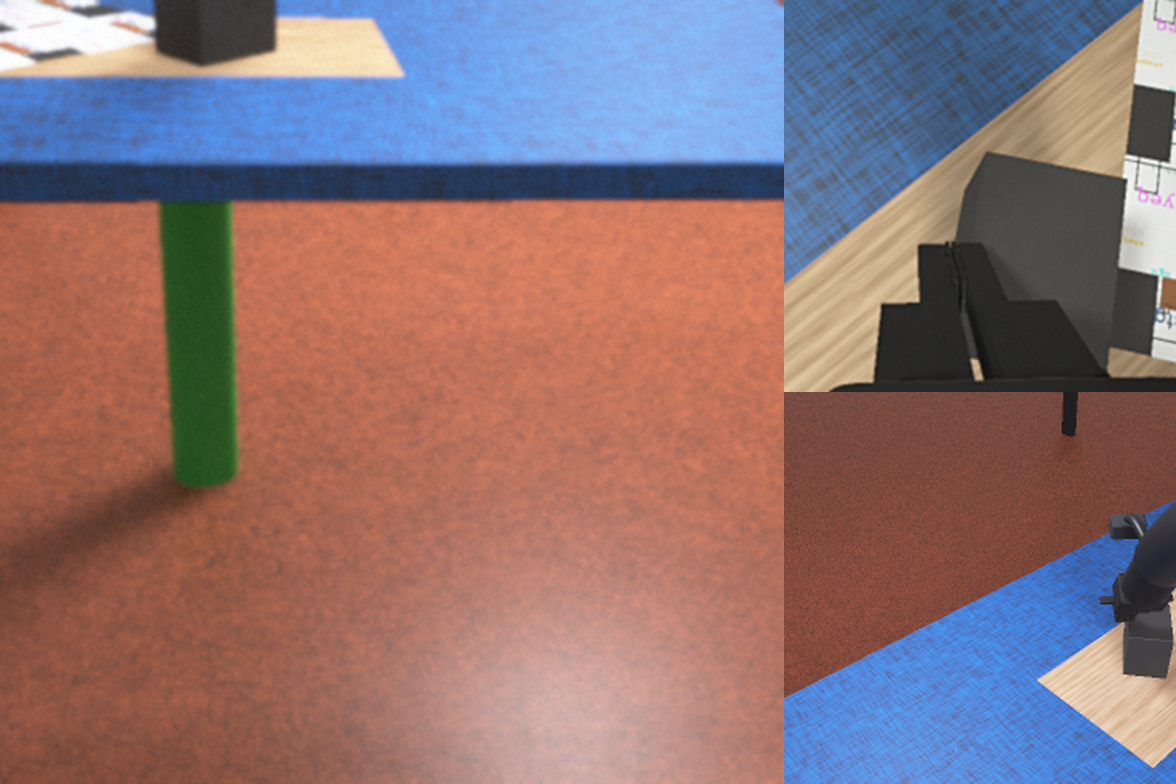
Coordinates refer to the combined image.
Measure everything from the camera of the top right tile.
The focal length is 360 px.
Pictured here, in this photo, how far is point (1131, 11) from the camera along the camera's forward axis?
27.6cm

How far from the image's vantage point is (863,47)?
23.6 centimetres

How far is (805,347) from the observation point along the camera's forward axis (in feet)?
0.62

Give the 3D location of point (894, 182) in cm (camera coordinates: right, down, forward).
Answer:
(-5.6, -0.8, 22.0)

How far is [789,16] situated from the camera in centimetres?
23.1

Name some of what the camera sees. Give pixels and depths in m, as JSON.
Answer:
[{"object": "box", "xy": [1049, 238], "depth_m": 0.154}]

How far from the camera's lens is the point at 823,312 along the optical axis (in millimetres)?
194

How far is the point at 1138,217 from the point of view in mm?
243

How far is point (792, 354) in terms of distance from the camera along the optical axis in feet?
0.61

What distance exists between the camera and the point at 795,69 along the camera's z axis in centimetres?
22.4
